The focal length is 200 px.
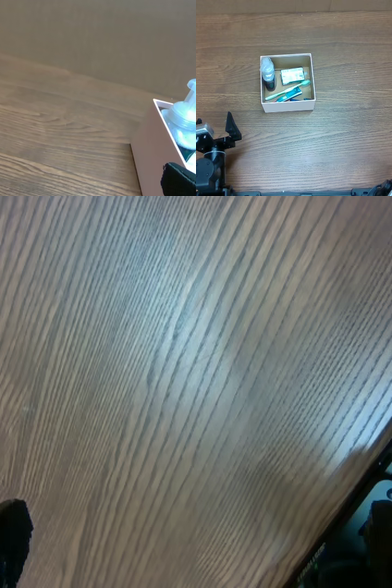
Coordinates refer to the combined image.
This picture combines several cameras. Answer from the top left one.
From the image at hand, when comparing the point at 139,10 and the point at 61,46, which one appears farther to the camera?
the point at 61,46

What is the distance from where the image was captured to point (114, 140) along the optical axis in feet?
1.29

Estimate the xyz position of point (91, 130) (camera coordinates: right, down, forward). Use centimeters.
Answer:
(-1.5, 6.4, 39.6)

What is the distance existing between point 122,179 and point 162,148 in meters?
0.09

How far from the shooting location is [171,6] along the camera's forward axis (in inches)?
20.59

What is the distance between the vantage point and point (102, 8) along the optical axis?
521mm

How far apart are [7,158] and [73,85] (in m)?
0.29

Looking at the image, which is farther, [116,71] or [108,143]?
[116,71]

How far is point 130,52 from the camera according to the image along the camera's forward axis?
0.58 meters

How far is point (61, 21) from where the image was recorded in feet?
1.76

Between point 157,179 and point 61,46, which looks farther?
point 61,46

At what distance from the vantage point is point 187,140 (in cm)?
27.8

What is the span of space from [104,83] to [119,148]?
270 mm

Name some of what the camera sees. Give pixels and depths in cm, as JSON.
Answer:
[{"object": "cardboard wall", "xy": [114, 30], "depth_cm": 55.0}, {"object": "bottle", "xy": [191, 111], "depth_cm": 27.9}]

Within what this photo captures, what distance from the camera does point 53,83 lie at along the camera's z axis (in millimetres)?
515

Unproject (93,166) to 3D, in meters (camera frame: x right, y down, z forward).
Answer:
(-0.009, 0.109, 0.321)

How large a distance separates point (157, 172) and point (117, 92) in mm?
323

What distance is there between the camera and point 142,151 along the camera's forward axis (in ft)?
1.10
